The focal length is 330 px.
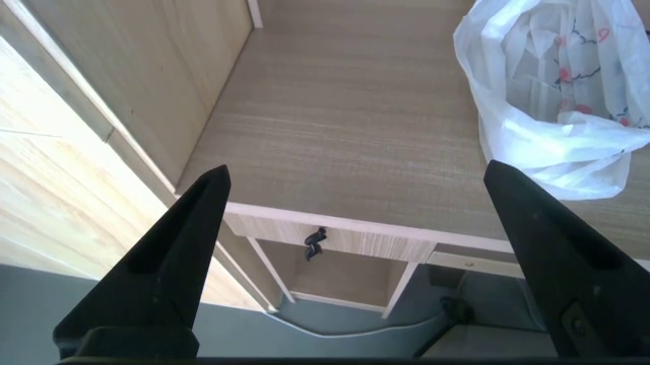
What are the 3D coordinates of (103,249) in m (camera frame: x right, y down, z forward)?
(-0.381, 0.108, 0.567)

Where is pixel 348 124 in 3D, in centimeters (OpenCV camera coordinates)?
(2.9, -7.8, 41.2)

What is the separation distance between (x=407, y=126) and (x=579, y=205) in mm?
202

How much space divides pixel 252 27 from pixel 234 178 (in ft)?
0.905

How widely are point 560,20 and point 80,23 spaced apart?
526 mm

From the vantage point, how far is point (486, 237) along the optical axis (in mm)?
333

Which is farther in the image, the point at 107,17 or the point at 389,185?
the point at 389,185

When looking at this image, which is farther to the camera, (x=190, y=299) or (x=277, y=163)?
(x=277, y=163)

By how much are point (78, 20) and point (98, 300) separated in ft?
0.782

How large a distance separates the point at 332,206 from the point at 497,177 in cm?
24.2

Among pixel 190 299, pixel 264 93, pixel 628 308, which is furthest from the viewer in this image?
pixel 264 93

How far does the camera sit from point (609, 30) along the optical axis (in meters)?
0.381

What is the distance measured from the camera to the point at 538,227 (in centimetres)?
9.6

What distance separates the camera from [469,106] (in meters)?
0.419

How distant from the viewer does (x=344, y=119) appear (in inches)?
16.37

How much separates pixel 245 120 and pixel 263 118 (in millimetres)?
23

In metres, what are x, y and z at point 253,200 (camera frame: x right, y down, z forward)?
(-0.078, 0.014, 0.362)

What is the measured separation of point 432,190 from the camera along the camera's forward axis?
0.361m

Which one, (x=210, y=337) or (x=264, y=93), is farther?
(x=210, y=337)

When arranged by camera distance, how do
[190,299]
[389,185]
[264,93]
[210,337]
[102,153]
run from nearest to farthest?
[190,299] < [102,153] < [389,185] < [264,93] < [210,337]

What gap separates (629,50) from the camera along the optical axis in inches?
14.22

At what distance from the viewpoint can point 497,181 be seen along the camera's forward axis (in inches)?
4.73

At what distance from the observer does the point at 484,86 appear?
1.144 ft
